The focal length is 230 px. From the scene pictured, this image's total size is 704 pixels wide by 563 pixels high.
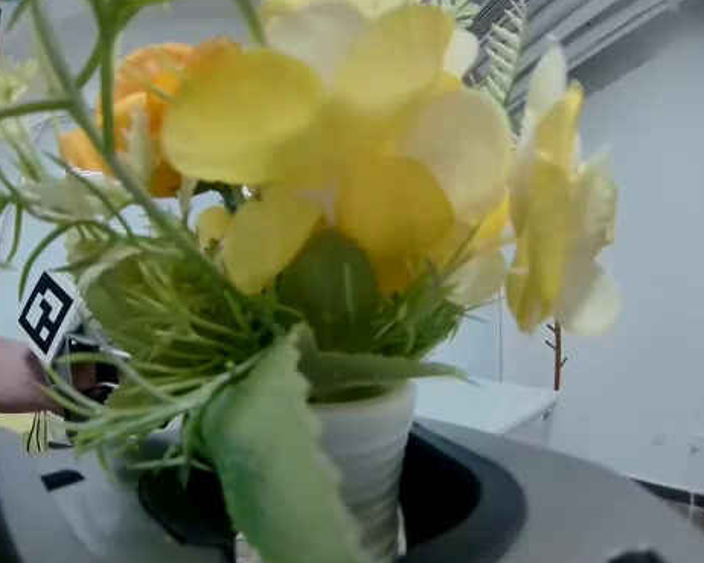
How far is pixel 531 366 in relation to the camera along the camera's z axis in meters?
1.584

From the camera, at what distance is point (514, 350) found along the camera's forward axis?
1.660m

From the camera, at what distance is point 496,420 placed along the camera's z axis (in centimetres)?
68.5

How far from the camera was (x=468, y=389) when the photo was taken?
1.084 meters

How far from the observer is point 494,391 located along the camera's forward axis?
40.47 inches

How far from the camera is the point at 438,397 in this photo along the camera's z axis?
3.271ft
